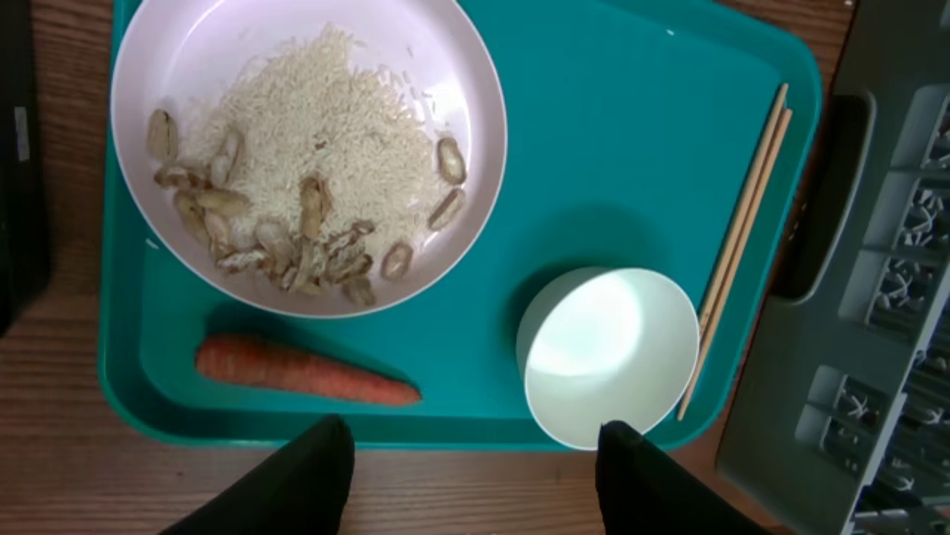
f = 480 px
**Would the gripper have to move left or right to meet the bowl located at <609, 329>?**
right

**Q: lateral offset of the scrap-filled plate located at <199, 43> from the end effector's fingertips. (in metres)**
0.129 m to the left

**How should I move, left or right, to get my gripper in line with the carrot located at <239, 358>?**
left

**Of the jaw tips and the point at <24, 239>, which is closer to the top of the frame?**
the point at <24, 239>

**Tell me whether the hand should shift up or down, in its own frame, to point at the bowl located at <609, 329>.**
down

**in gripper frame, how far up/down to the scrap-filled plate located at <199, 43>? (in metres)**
0.069 m up

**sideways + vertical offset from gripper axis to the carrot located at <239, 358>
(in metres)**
0.121 m to the left; 0.077 m down

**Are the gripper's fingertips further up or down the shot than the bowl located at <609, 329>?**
down

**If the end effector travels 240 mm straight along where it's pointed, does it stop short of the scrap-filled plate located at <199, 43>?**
no

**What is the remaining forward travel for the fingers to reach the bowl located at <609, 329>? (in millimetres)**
211 mm

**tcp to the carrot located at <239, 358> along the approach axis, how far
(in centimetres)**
12.9 cm

